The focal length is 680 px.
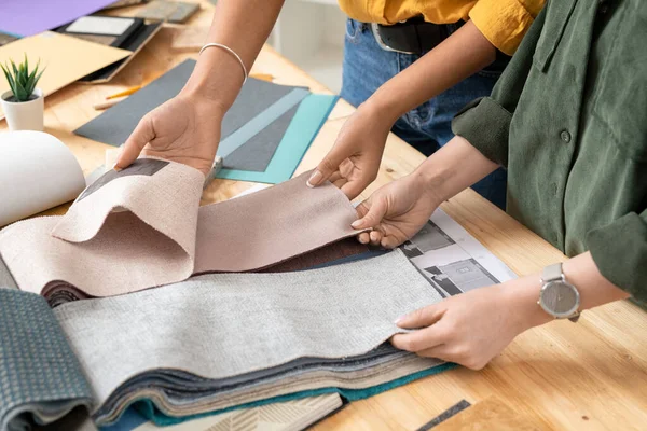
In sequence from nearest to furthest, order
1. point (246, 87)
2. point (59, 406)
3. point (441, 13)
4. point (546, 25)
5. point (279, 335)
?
point (59, 406) → point (279, 335) → point (546, 25) → point (441, 13) → point (246, 87)

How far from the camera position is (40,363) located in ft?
2.16

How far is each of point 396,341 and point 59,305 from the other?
15.3 inches

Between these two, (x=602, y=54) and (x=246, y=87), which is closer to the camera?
(x=602, y=54)

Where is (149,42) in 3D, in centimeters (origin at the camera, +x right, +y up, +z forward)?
(-44, 43, 170)

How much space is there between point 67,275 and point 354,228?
400 millimetres

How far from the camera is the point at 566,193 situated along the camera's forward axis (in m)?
0.97

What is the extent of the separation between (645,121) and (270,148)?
0.67m

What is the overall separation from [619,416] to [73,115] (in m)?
1.11

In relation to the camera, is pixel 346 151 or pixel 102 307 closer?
pixel 102 307

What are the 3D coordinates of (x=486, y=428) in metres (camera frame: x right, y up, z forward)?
(0.17, -0.22, 0.72)

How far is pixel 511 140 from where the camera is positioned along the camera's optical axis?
1.04 metres

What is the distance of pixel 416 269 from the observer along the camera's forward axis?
93cm

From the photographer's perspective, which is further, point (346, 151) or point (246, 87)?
point (246, 87)

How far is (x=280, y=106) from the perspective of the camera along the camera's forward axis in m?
1.41

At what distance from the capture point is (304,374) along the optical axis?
2.45 ft

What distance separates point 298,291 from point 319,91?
0.72 meters

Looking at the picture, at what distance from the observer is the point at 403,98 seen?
1148 millimetres

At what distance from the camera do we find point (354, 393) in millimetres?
762

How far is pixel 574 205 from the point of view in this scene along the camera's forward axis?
96 cm

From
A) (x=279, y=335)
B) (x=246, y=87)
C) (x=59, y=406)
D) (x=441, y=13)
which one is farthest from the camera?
(x=246, y=87)

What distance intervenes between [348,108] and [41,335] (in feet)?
2.86

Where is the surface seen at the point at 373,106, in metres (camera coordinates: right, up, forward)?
(0.08, 0.18, 1.13)
